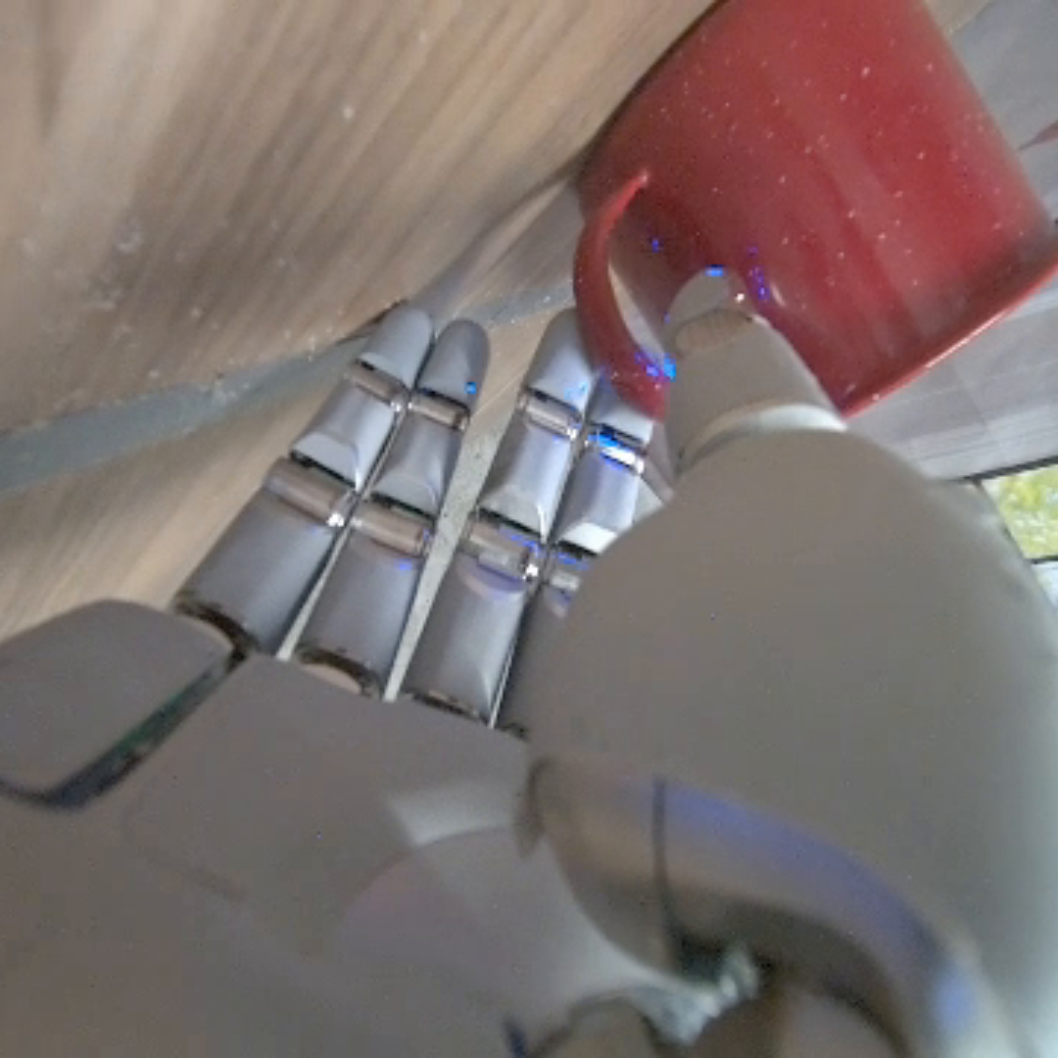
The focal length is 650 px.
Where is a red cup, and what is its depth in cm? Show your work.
Position in the image: (836, 186)
Endpoints: (667, 55), (906, 383)
Size in the image = √((906 − 667)² + (383 − 55)²) = 406 px
True size ≈ 7.3 cm
Distance from the camera = focal length × true size ÷ size in the image = 650 × 7.3 ÷ 406 = 11.7 cm
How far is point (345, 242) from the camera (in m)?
0.11
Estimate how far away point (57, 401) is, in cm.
9.5
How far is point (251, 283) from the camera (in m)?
0.10
